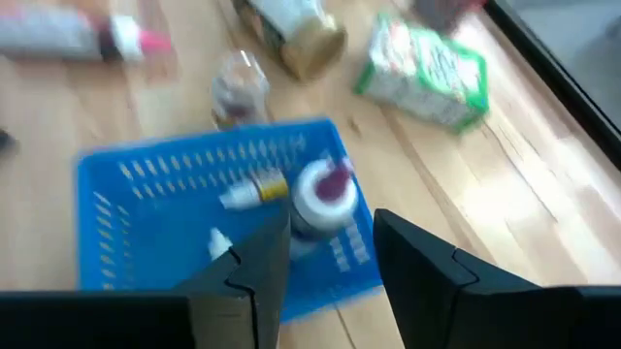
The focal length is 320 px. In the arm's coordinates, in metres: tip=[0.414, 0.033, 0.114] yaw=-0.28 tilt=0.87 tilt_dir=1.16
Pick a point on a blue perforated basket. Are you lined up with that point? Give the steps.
Blue perforated basket: pixel (151, 184)
Going straight down, the gripper lands at: (297, 285)
Gap right in the picture ≈ -0.099 m
Gap up in the picture ≈ 0.055 m
Picture right, in the arm's axes = (cos(yaw), sin(yaw)) = (cos(-0.28), sin(-0.28)) = (0.961, -0.276)
Picture up, in the arm's axes = (-sin(yaw), cos(yaw)) = (0.276, 0.961)
Move = gap right × picture right + gap up × picture up = -0.099 × (0.961, -0.276) + 0.055 × (0.276, 0.961) = (-0.080, 0.080) m
Goal = tip + move = (0.414, 0.033) + (-0.080, 0.080) = (0.334, 0.113) m
Length of the move = √((-0.080)² + 0.080²) = 0.113 m
Lined up (within 0.02 m)? 0.113 ≥ 0.02, so no
